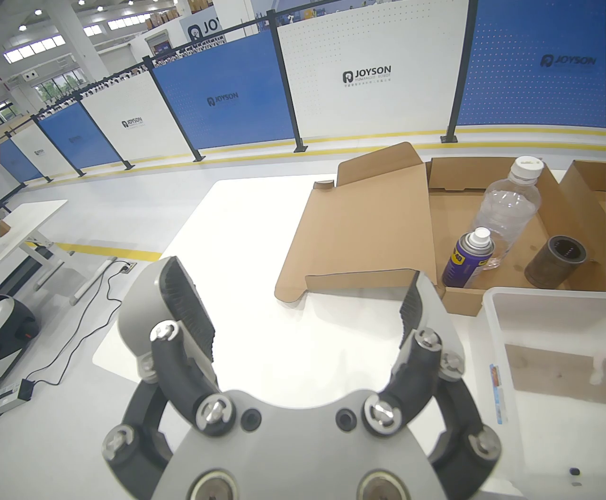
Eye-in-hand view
Question: depth of the cardboard box at (365, 227)
Answer: 43.2 centimetres

Question: Compared to the spot at (144, 423), how much farther from the lens is the white counter at (223, 227)?
Answer: 52.4 centimetres

Question: Tell me how far into the scene the fence at (227, 104) sits, measured from the camera.
Answer: 239.9 centimetres

Question: Measured from the camera, is the spot at (324, 186) farther than the spot at (262, 129)? (Y/N)
Answer: N

Question: depth check: the spot at (488, 374) beyond the spot at (147, 391)? (Y/N)
Answer: Y

Question: I want to know how far the spot at (78, 252) is from the camera.
Answer: 223.1 centimetres

Question: I need the actual distance from the cardboard box at (365, 227) to the fence at (227, 104), not the on-screen one.
Answer: 270.9 centimetres

